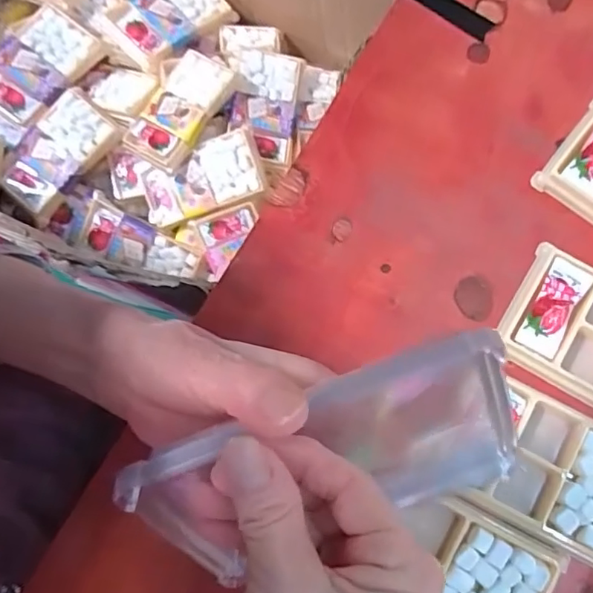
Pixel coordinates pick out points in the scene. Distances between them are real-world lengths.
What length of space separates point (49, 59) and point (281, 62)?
0.250 metres

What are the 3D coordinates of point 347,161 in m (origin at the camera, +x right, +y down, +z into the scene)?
(0.037, -0.085, 0.363)

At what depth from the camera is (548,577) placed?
0.820 ft

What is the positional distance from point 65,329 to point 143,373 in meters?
0.063

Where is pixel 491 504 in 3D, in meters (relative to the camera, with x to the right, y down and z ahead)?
(0.109, 0.116, 0.268)

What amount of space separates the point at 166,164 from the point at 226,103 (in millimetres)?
99

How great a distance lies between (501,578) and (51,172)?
60.9cm

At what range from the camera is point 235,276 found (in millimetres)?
346

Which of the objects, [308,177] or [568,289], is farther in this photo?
[308,177]

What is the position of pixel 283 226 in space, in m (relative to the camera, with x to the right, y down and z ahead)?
(-0.005, -0.041, 0.353)

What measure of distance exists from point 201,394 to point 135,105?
544mm

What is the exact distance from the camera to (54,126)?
0.667 metres

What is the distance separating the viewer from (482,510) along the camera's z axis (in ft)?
0.885

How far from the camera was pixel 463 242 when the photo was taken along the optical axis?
1.096ft

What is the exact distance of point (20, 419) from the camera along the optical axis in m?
0.379

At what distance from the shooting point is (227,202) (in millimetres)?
627

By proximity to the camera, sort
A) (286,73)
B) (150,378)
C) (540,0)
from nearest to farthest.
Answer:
(150,378) < (540,0) < (286,73)

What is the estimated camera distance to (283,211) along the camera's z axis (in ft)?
1.167

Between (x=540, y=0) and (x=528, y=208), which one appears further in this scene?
(x=540, y=0)

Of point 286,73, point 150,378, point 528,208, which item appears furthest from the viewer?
point 286,73

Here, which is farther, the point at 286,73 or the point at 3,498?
the point at 286,73

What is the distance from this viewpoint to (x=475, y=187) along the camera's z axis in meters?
0.344

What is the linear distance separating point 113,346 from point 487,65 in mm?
303
